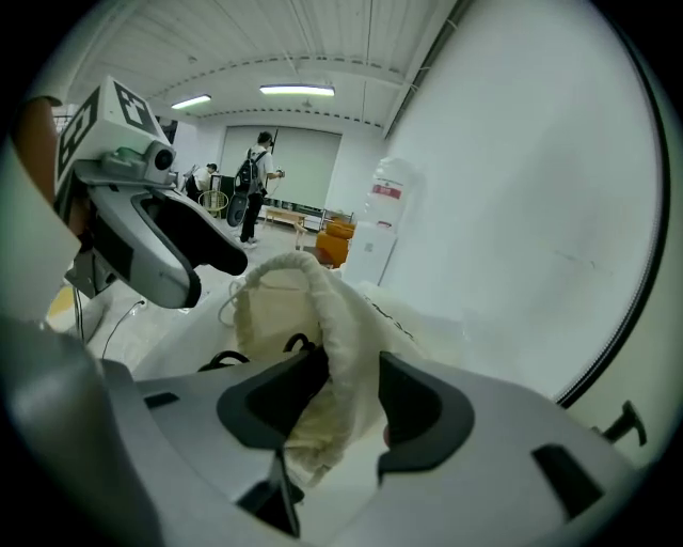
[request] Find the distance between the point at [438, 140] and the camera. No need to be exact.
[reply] 2 feet
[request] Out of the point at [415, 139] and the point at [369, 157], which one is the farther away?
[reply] The point at [369, 157]
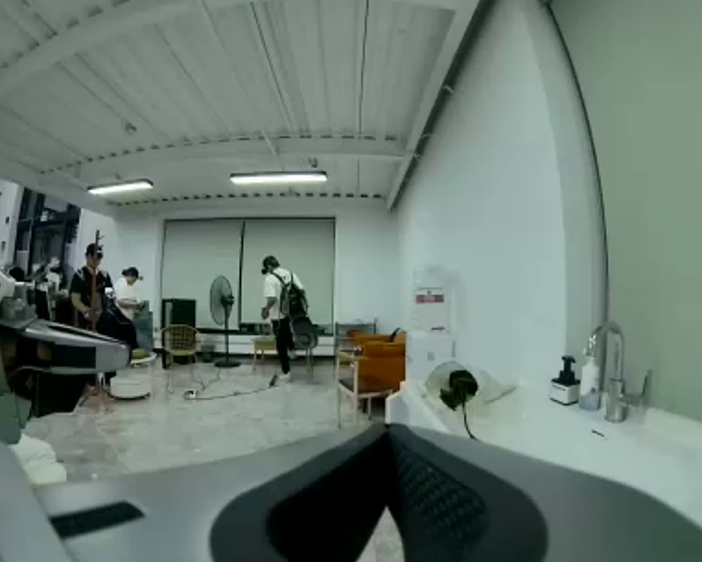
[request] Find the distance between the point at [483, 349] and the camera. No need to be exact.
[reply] 5 feet
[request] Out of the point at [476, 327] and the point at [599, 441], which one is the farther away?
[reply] The point at [476, 327]
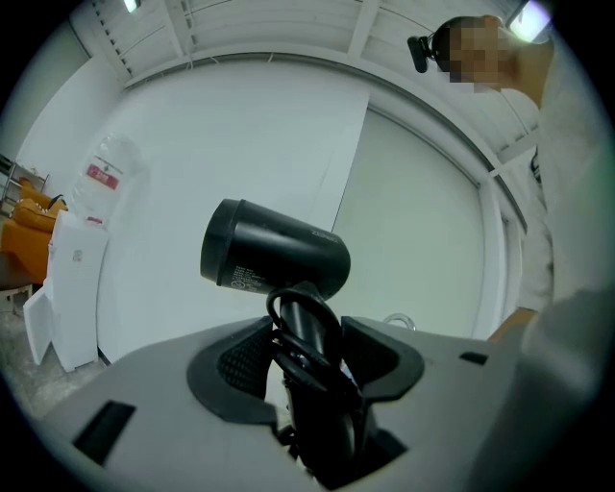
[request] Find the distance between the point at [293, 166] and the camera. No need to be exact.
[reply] 2 feet
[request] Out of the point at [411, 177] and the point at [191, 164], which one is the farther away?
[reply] The point at [411, 177]
